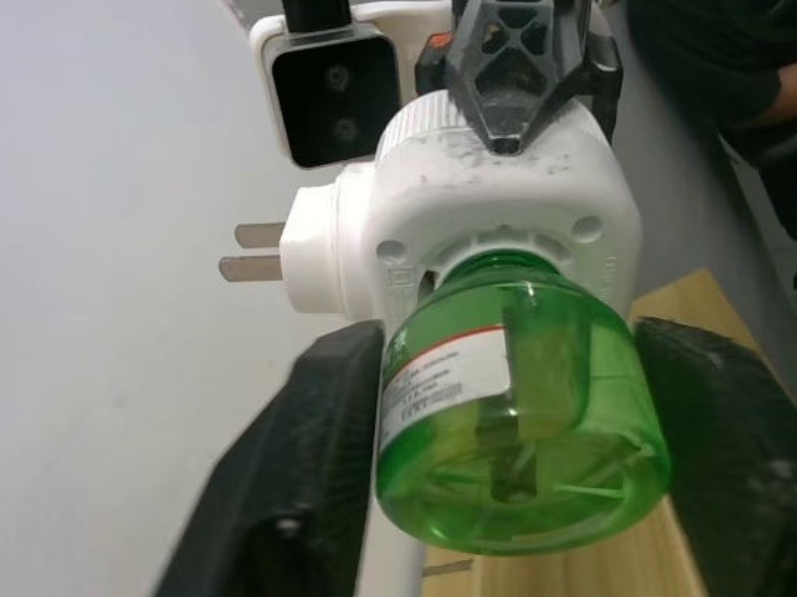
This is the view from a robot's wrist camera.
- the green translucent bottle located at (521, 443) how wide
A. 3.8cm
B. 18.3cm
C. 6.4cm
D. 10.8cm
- A.
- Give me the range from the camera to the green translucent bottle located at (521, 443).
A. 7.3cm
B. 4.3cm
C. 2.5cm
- A.
